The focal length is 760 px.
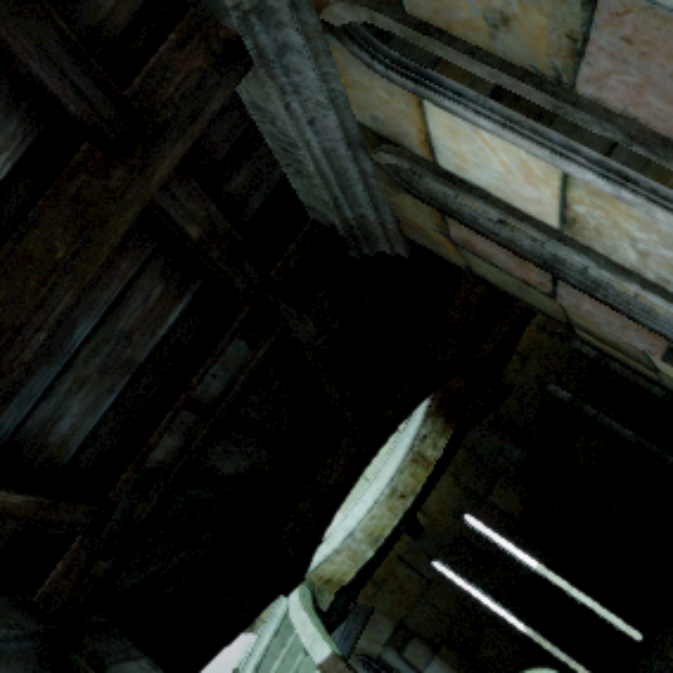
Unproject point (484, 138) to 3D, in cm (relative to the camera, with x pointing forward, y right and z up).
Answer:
(292, 58, 75)

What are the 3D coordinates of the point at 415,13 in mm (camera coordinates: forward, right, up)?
(2497, 269, 1036)

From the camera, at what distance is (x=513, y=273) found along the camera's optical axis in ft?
13.1

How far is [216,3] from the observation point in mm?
2983

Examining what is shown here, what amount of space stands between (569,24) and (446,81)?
73 centimetres

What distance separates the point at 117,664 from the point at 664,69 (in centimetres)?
414

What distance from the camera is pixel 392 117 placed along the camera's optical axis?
10.8ft

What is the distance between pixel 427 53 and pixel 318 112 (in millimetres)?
938

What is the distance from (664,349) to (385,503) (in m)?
7.05

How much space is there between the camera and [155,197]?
3291mm

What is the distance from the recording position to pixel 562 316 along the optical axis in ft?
13.8

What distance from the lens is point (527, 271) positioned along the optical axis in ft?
12.5

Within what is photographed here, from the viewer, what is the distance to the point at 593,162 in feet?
8.28

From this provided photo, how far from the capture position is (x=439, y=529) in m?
12.6

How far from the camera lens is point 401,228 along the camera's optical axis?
464 centimetres

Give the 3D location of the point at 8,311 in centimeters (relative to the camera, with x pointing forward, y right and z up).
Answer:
(294, -122, 8)
